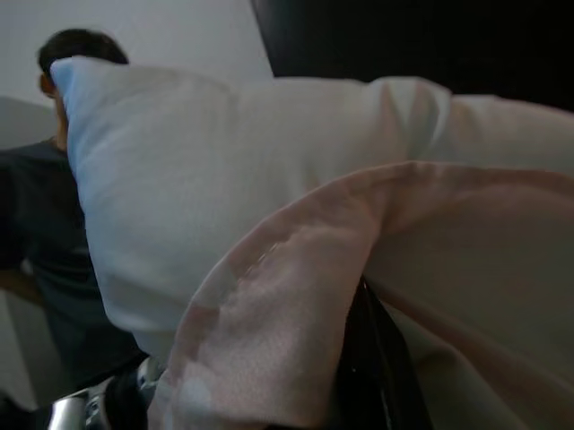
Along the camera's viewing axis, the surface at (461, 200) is 11.0 cm out.
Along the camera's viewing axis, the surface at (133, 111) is 12.0 cm out.
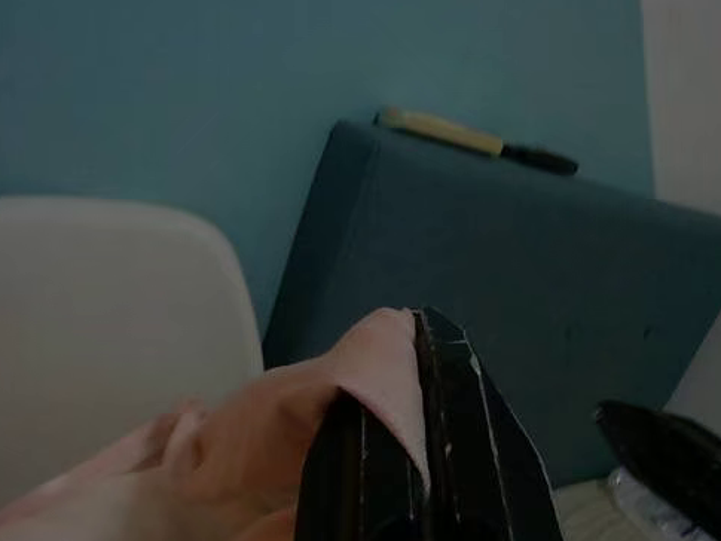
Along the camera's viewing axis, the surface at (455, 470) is 6.7 cm out.
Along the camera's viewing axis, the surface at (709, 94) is 84.7 cm out.
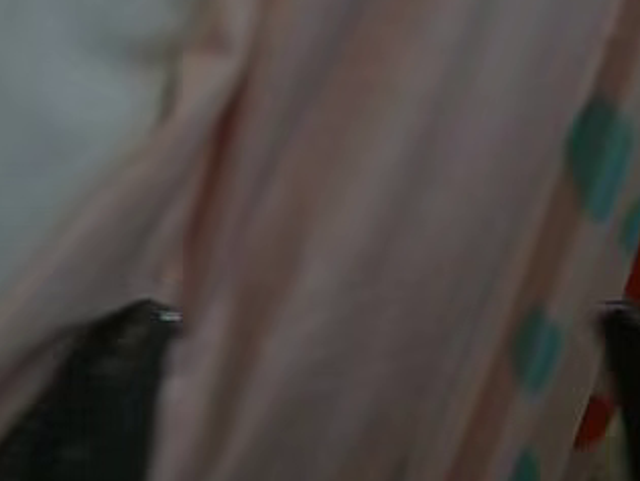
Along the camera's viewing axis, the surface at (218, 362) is 10.8 cm out.
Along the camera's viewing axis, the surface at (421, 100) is 11.3 cm out.
